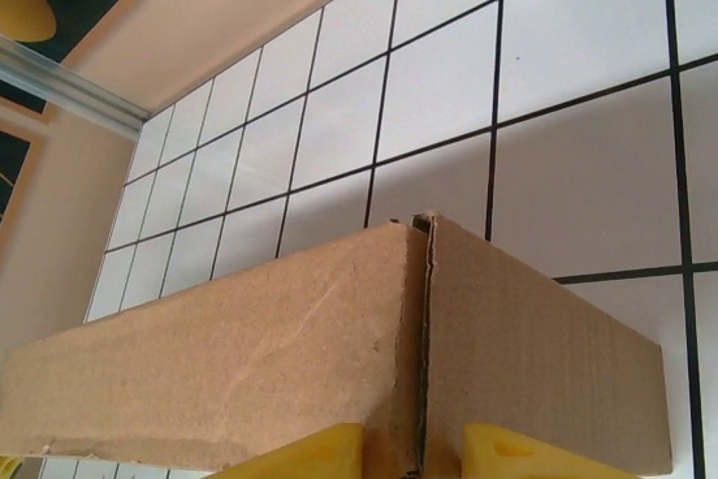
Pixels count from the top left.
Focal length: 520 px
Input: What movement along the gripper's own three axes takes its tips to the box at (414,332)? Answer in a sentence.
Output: The box at (414,332) is 0.0 cm left, 1.7 cm up and 1.3 cm forward.
